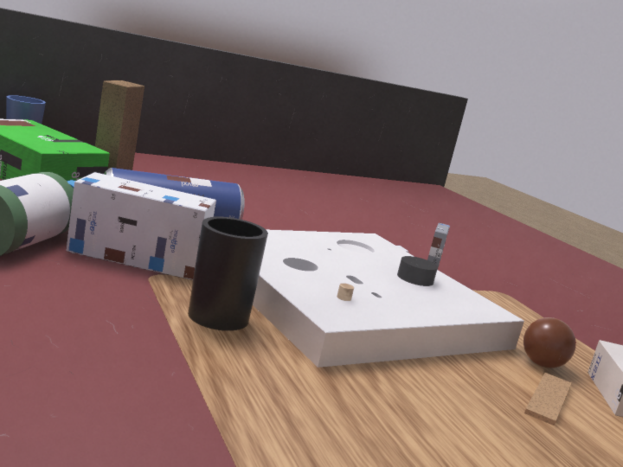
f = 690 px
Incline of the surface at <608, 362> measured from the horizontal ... 89 degrees
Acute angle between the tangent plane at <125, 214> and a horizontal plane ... 90 degrees
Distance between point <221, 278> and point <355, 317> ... 0.100 metres
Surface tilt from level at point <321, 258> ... 0 degrees
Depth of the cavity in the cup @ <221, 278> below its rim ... 0.068 metres
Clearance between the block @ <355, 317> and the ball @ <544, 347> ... 0.007 metres
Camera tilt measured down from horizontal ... 16 degrees
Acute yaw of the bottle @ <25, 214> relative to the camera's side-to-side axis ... 75 degrees
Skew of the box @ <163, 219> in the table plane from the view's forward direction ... 89 degrees
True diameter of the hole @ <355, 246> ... 0.038 metres
